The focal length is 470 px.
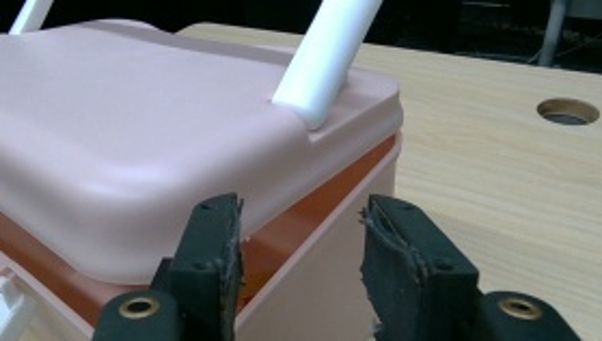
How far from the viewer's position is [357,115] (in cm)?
19.5

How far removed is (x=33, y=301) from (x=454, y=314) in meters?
0.17

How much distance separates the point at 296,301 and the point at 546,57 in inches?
68.15

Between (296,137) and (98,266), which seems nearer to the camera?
(98,266)

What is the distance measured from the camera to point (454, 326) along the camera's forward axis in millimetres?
76

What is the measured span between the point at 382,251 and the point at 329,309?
0.404 ft

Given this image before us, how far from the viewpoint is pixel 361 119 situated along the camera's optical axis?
0.648ft

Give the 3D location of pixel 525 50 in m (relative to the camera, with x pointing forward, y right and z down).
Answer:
(1.945, 0.873, -0.466)

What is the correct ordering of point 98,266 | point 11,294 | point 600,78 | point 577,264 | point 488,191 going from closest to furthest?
point 98,266, point 11,294, point 577,264, point 488,191, point 600,78

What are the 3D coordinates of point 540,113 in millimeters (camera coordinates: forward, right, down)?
(473, 228, -54)

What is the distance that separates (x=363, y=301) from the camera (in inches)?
9.68

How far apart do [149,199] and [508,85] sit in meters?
0.47

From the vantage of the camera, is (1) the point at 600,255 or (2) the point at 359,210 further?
(1) the point at 600,255

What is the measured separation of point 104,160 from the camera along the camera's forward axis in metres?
0.14

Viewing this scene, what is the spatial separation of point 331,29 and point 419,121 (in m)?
0.30

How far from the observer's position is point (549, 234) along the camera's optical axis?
1.087 ft

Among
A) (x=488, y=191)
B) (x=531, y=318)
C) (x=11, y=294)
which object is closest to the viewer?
(x=531, y=318)

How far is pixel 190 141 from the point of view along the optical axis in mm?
147

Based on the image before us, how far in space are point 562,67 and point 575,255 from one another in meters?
1.71

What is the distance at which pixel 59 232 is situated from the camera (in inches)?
5.42

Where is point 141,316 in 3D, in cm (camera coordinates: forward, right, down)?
(6.6, -2.3, 2.1)

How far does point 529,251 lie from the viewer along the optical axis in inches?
12.59
